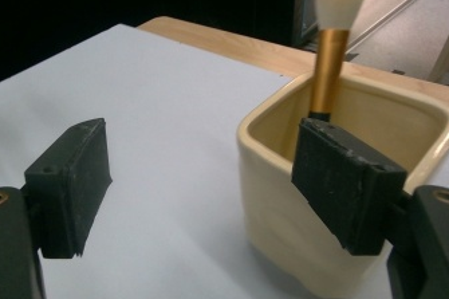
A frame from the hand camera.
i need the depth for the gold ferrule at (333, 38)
Around 163 mm.
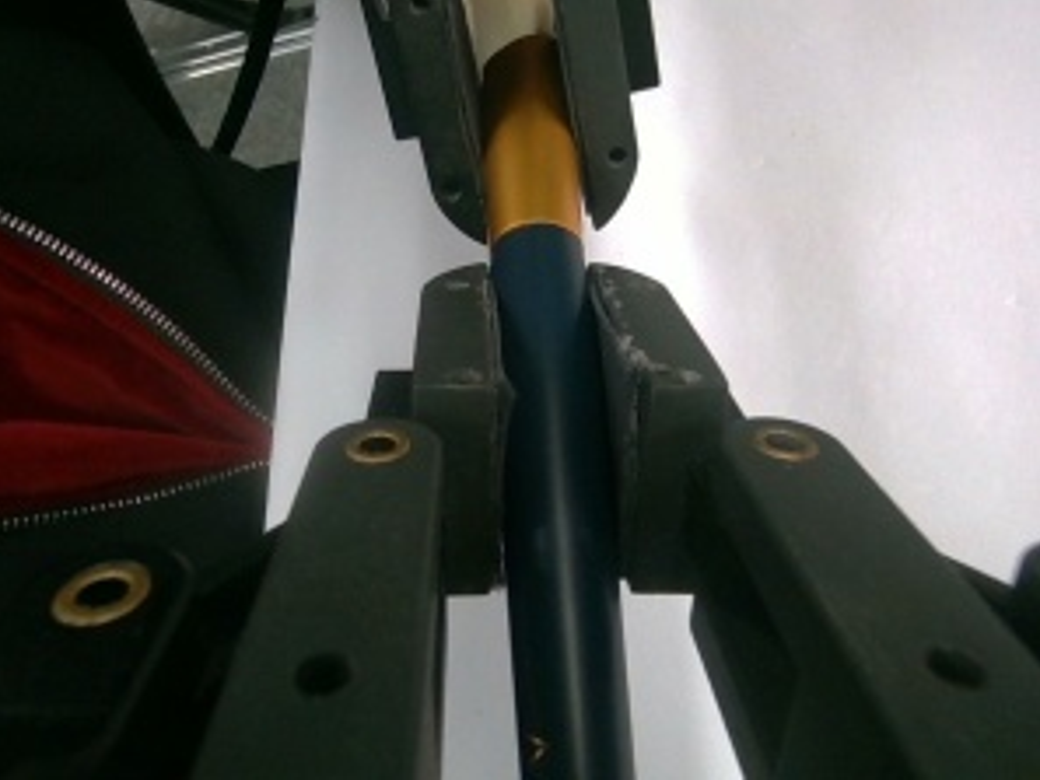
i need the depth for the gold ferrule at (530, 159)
Around 106 mm.
